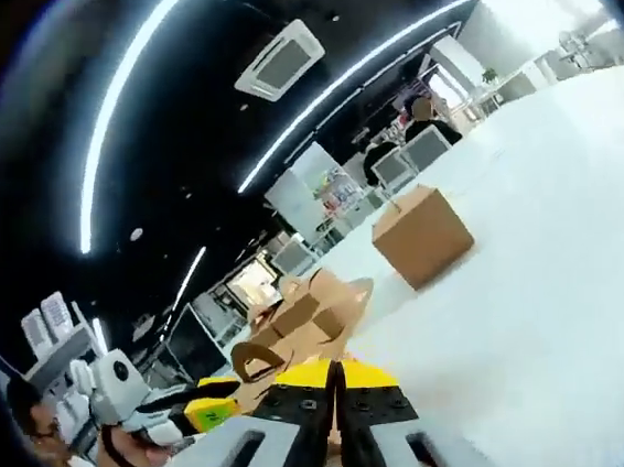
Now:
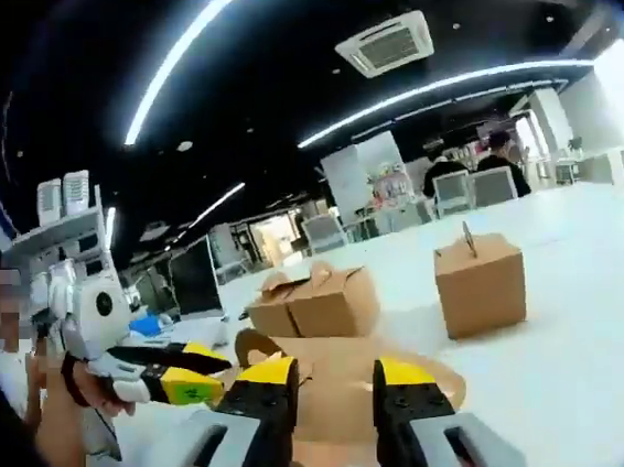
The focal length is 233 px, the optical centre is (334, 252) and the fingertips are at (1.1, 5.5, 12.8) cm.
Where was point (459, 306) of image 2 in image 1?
[405, 260]
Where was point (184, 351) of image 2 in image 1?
[199, 385]
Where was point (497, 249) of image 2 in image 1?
[416, 196]
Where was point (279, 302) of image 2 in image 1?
[265, 327]
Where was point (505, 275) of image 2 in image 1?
[432, 216]
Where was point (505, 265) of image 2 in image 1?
[428, 208]
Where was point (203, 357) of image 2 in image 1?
[217, 384]
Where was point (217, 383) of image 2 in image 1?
[231, 401]
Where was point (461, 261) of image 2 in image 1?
[389, 221]
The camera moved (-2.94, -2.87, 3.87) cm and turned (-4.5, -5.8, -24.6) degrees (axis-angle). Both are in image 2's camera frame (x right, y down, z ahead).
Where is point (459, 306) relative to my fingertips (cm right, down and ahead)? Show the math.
Match in image 1: (405, 260)
Lens distortion: too large to triangulate
Depth by eye ≈ 21.2 cm
Right of the camera ≈ 12.9 cm
Down from the camera ≈ 5.7 cm
From the fingertips = (right, down, depth) - fingertips = (12.9, 5.7, 21.2) - (1.1, 5.5, 12.8) = (11.8, 0.2, 8.4) cm
Between the fingers? no
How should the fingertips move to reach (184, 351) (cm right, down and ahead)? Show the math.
Match in image 1: (199, 385)
Lens distortion: too large to triangulate
Depth by eye ≈ 16.2 cm
Right of the camera ≈ -13.4 cm
Down from the camera ≈ 8.9 cm
From the fingertips = (right, down, depth) - fingertips = (-13.4, 8.9, 16.2) - (1.1, 5.5, 12.8) = (-14.5, 3.4, 3.4) cm
Between the fingers? no
